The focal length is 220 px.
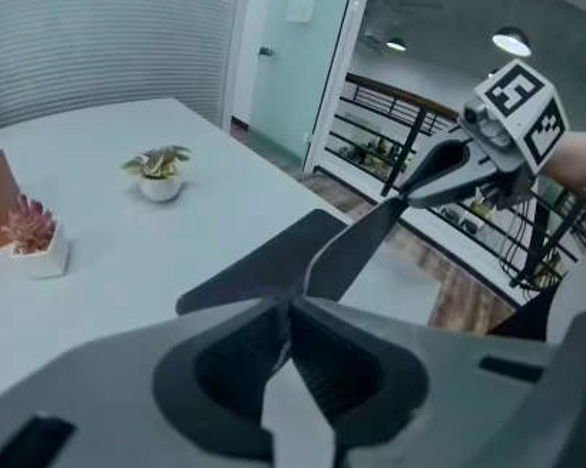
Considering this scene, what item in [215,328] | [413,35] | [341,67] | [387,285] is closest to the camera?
[215,328]

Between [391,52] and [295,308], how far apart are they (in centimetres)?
590.7

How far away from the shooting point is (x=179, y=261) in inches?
9.10

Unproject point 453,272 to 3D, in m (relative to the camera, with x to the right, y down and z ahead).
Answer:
(1.176, 0.326, 1.421)

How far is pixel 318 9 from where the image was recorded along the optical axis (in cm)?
118.2

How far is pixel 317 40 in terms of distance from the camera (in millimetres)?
1345

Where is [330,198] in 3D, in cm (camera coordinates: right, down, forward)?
(31.6, -29.7, 179.3)

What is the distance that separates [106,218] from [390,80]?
18.915 feet

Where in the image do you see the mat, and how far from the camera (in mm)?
(261, 271), 247 mm

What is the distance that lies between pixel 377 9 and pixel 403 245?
5.269m

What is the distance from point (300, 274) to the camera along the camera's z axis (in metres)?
0.257

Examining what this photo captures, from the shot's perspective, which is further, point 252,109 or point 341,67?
point 252,109

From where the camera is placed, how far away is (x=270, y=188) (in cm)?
37.1

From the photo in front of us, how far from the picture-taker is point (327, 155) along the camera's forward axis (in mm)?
2137

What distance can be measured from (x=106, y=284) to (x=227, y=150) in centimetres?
35.1

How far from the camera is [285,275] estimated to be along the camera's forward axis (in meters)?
0.251

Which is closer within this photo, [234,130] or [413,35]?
[234,130]

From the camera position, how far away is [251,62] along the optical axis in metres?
1.884
